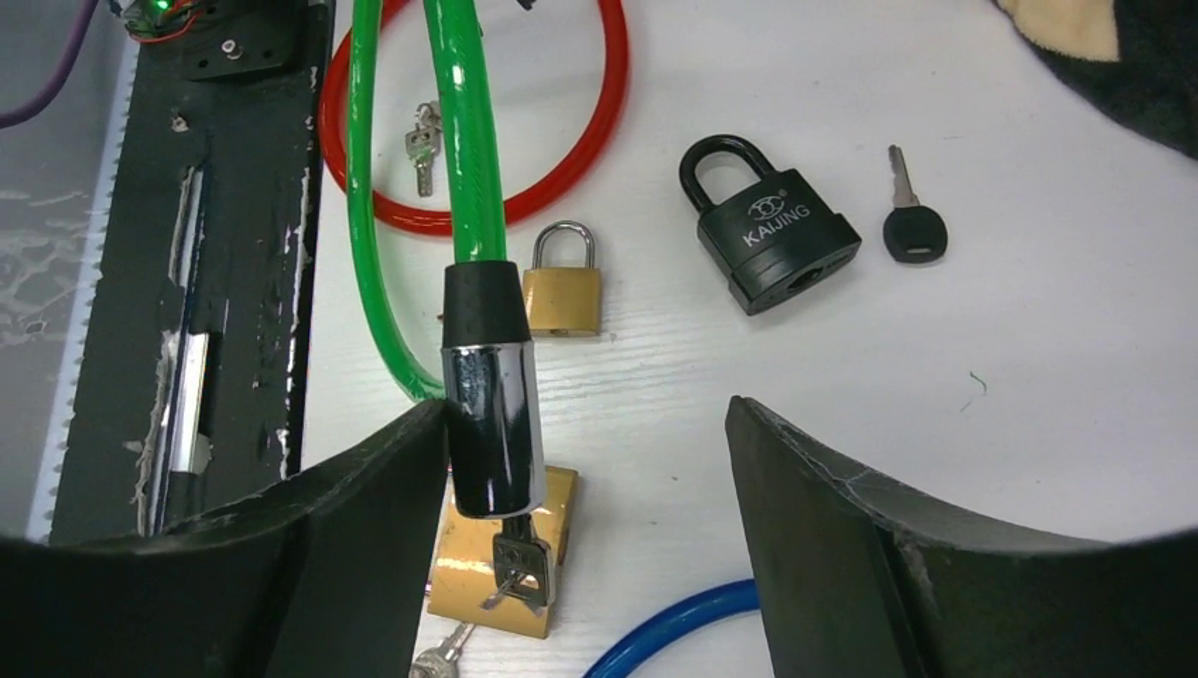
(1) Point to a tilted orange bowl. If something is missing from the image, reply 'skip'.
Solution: skip
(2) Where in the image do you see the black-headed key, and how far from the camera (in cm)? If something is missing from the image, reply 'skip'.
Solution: (911, 232), 28 cm
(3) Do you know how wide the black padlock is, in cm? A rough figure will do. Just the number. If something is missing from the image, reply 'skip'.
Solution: 5
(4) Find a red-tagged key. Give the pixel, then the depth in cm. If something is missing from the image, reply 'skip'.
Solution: skip
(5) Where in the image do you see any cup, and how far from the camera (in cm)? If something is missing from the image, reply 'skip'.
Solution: skip
